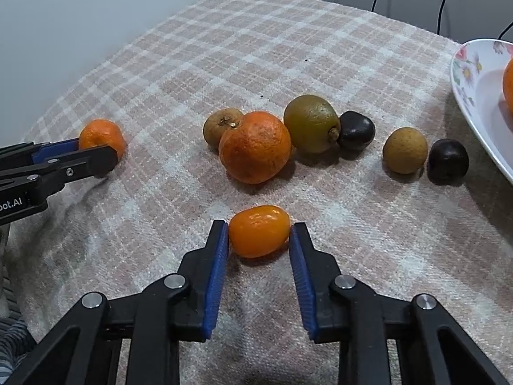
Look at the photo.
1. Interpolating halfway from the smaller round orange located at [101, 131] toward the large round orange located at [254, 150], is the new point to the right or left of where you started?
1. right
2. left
1. right
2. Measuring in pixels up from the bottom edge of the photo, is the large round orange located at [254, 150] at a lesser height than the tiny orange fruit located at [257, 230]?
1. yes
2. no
2. no
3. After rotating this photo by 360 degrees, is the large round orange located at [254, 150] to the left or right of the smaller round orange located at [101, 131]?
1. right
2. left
1. right
